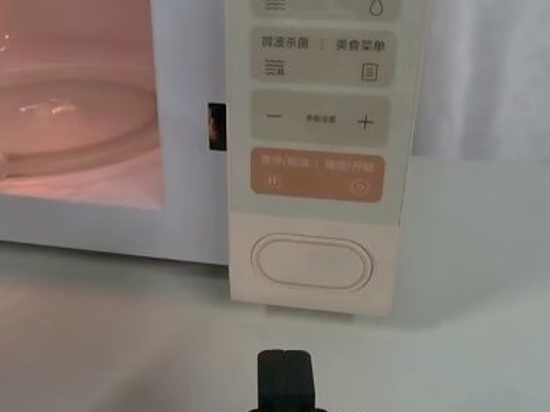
Compute the real length of the button at 317,262. Report lengths in metres. Reply in plain English.
The real-world length of the button at 317,262 comes to approximately 0.057 metres.
Quick one: depth of the button at 317,262? Report lengths in metres. Reply in plain English.
Relative to the camera, the button at 317,262 sits at a depth of 0.269 metres.
